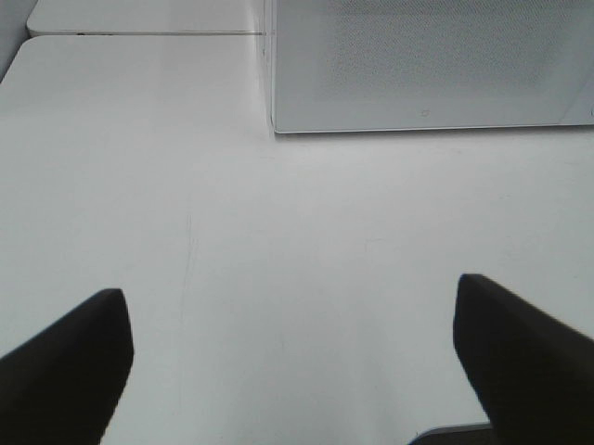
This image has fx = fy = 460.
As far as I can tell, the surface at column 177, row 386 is 14 inches from the camera.
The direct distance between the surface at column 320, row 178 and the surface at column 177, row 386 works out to 10 inches.
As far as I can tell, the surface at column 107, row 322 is 4 inches from the camera.
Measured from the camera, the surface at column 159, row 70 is 25 inches away.
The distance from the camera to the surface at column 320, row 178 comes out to 20 inches.
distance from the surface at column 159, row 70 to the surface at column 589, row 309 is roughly 22 inches
